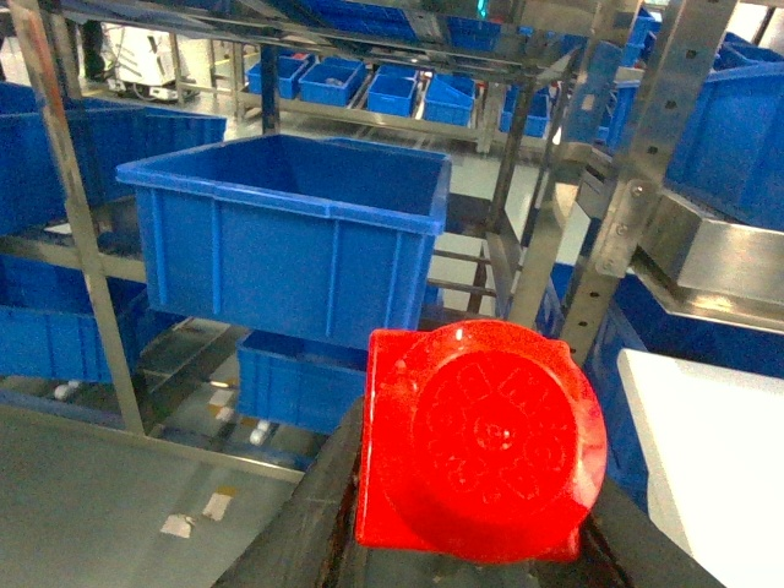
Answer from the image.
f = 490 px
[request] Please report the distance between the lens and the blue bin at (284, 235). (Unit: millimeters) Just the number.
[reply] 521
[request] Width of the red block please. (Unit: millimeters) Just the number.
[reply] 31
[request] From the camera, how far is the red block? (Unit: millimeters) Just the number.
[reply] 64
